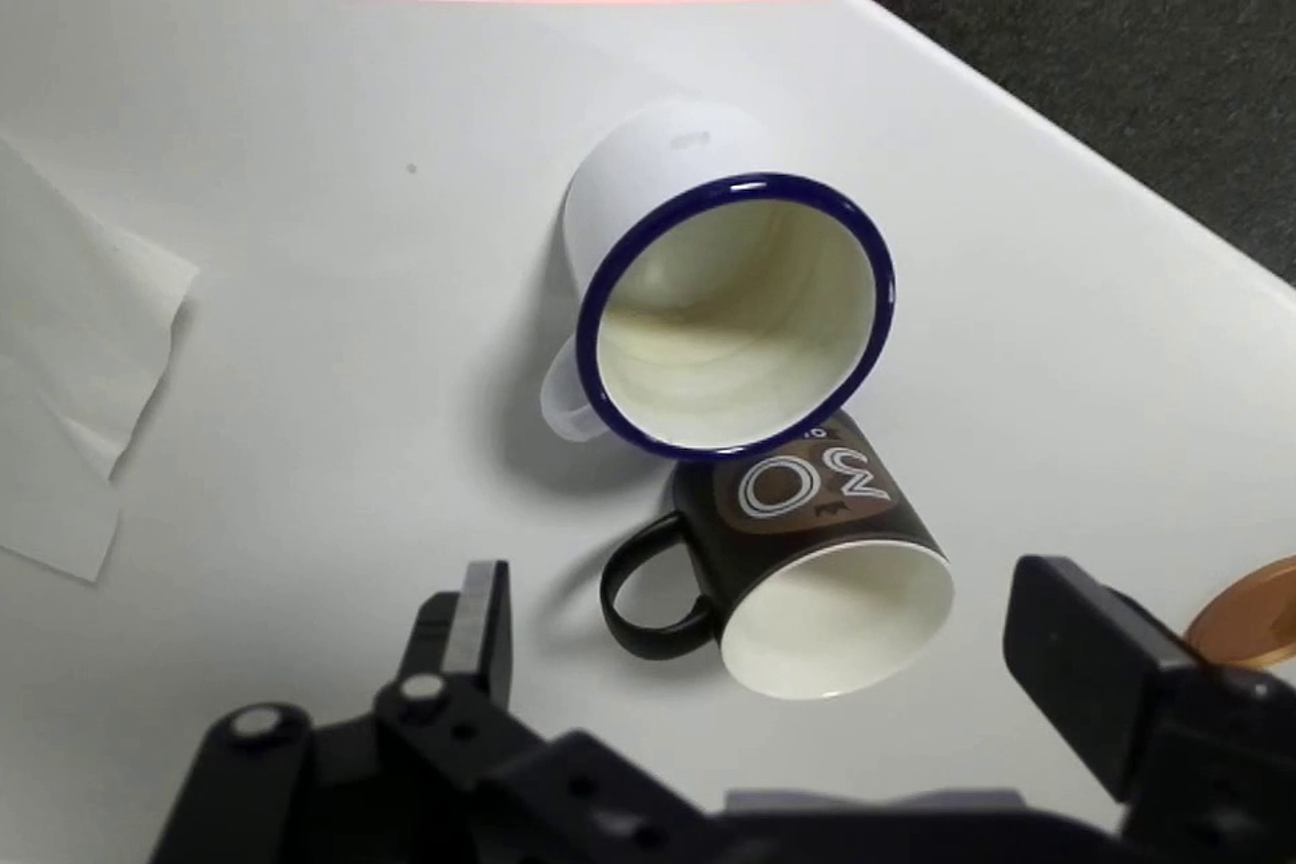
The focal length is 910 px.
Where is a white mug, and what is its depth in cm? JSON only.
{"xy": [728, 258], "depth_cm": 32.9}
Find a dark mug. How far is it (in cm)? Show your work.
Pixel: (829, 538)
Edges: (609, 627), (924, 526)
Size in the image = √((924 - 609)² + (627 - 526)²) = 331 px
Actual size ≈ 12.2 cm
Depth = focal length × actual size / size in the image = 910 × 12.2 / 331 = 33.5 cm
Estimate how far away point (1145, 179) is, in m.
1.380
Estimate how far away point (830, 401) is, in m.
0.280
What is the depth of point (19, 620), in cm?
39.6
